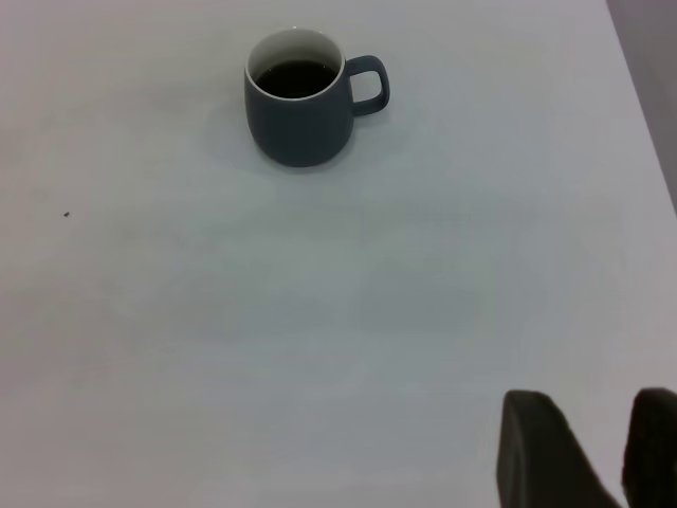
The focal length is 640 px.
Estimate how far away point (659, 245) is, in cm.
54.4
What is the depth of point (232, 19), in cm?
67.0
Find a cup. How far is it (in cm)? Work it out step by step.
Location: (299, 131)
Edge pixels: (260, 42), (350, 135)
Apparent size = √((350 - 260)² + (135 - 42)²) = 129 px
True size ≈ 10.9 cm
Depth = focal length × true size / apparent size = 640 × 10.9 / 129 = 54.1 cm
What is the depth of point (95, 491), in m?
0.454
